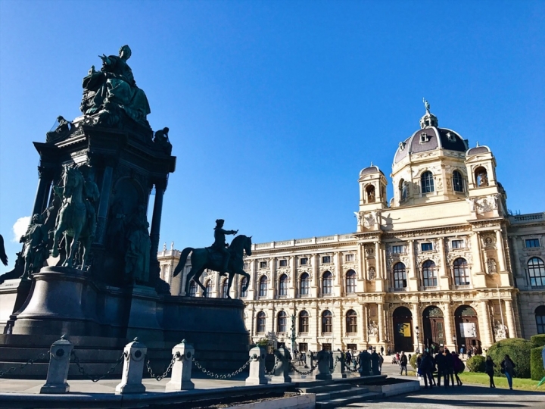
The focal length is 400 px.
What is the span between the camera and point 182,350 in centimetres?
843

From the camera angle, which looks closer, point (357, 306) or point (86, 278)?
point (86, 278)

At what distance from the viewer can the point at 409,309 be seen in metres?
48.3

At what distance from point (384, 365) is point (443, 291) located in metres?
12.0

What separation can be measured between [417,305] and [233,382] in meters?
41.9

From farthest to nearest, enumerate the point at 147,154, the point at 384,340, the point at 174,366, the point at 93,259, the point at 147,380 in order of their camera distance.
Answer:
the point at 384,340 > the point at 147,154 > the point at 93,259 > the point at 147,380 > the point at 174,366

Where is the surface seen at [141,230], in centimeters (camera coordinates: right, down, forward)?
(-455, 91, 1393)

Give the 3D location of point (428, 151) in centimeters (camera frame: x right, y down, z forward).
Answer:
(2254, -762, 5794)

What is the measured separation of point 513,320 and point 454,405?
37.7 metres

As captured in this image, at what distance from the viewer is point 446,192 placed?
178 ft

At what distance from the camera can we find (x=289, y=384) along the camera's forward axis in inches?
415

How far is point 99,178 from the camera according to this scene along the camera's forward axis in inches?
565

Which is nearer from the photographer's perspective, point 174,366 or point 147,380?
point 174,366

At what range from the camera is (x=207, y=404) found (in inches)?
299

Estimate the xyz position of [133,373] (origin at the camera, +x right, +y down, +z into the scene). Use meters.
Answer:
(-2.53, 3.09, 7.30)

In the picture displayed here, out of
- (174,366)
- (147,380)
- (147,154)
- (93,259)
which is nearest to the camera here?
(174,366)

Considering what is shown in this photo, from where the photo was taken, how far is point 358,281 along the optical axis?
5128 centimetres

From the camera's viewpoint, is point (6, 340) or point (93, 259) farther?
point (93, 259)

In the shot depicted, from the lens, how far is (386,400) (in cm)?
1225

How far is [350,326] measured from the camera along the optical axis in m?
53.2

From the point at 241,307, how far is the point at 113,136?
315 inches

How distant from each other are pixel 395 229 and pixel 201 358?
42.8 meters

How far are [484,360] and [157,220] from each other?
2676cm
